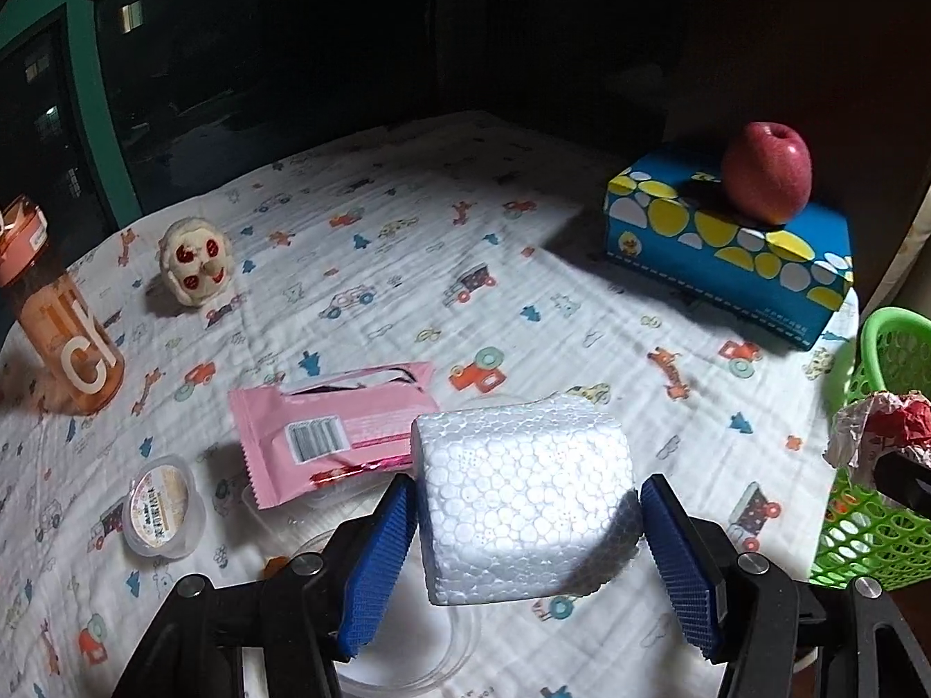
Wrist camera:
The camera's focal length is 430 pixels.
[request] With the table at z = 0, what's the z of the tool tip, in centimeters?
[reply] 10.5 cm
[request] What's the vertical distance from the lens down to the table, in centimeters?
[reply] 22.8 cm
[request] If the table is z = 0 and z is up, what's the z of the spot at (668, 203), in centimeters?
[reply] 8.1 cm
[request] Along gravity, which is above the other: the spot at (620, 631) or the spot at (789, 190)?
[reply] The spot at (789, 190)
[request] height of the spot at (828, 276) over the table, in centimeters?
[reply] 8.2 cm
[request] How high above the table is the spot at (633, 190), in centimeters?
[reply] 8.1 cm
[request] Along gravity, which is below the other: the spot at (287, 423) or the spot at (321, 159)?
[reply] The spot at (321, 159)
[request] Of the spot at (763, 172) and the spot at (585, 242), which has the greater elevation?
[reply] The spot at (763, 172)
